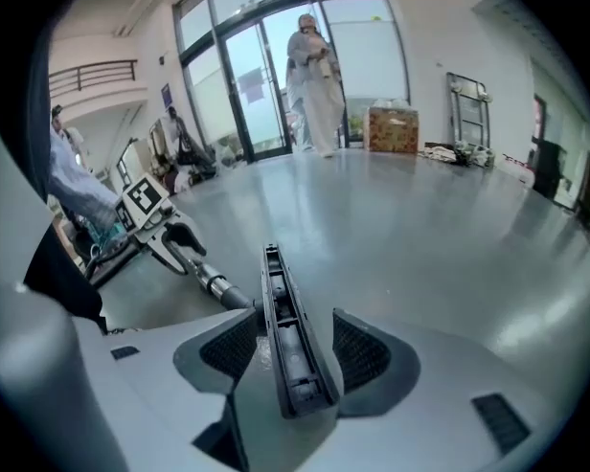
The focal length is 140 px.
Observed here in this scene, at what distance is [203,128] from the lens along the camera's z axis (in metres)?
2.201

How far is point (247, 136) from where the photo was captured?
214.6cm

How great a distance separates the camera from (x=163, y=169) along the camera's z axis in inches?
87.11

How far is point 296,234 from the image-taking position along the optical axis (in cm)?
40.3

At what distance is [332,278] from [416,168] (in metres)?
1.064

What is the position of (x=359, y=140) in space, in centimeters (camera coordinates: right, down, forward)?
(92.4, -137.0, 177.2)

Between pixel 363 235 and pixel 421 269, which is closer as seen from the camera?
pixel 421 269

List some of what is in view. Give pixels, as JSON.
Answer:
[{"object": "nozzle", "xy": [284, 326]}, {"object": "person", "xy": [311, 78]}]

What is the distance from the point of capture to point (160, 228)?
22.6 centimetres

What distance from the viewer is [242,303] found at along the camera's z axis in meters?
0.223

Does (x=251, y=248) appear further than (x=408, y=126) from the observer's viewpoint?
No

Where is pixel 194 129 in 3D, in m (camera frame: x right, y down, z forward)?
(-1.913, -2.070, 2.100)

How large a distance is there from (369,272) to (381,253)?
6.4cm

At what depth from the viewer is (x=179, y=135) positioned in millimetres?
1811

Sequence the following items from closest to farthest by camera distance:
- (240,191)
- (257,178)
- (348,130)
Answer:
(240,191)
(257,178)
(348,130)

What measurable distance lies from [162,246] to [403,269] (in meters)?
0.470

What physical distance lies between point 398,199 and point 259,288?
54.8cm

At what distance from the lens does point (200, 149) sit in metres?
2.057
